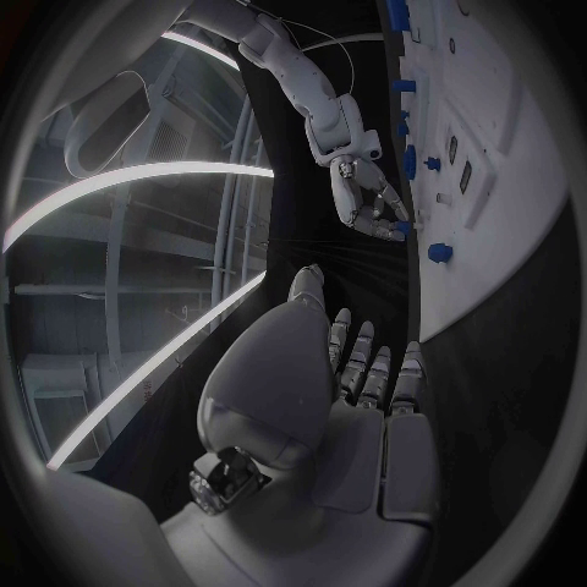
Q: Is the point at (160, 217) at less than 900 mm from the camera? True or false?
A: False
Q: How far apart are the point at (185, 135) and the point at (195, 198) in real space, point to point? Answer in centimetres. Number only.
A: 97.0
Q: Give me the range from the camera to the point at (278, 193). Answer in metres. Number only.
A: 1.629
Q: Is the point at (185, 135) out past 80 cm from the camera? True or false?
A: True
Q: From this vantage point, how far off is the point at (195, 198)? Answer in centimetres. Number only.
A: 206.3
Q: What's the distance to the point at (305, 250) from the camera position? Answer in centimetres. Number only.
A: 132.6
